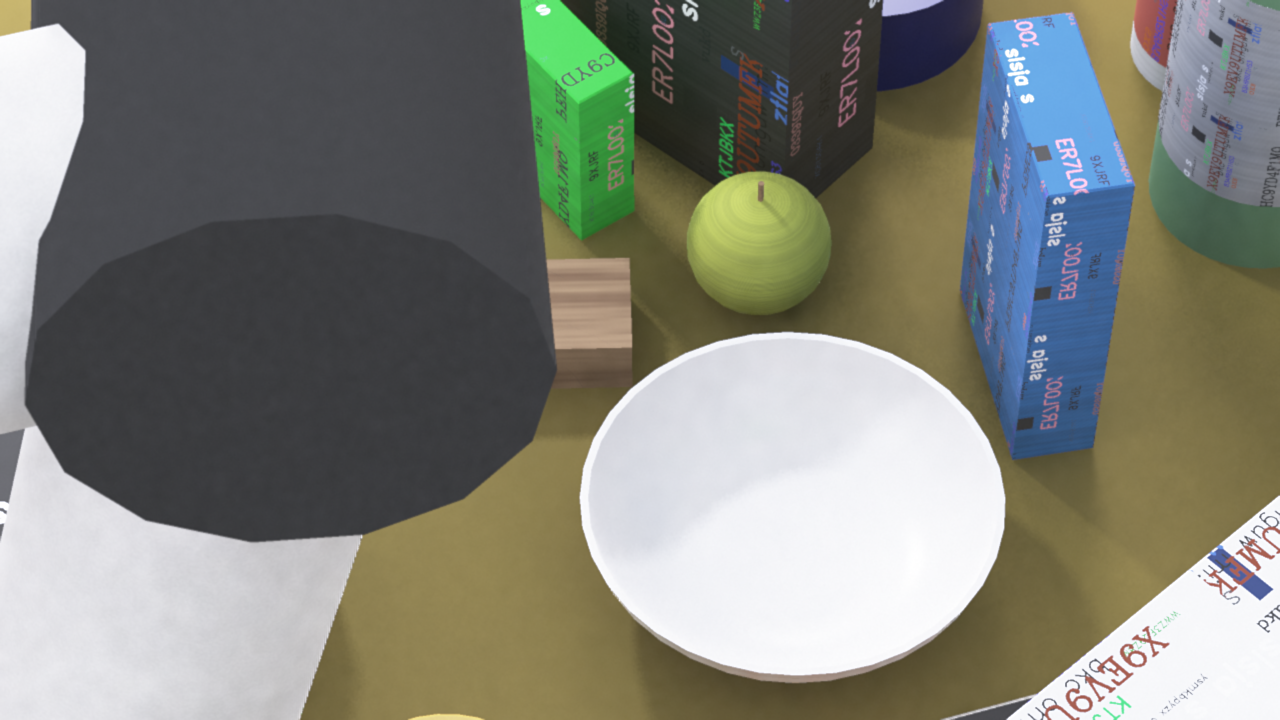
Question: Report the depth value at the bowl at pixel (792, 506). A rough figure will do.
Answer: Approx. 1.5 m.

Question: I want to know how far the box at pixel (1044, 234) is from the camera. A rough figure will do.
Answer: Approx. 1.4 m.

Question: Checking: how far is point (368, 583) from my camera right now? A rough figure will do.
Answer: Approx. 1.5 m.

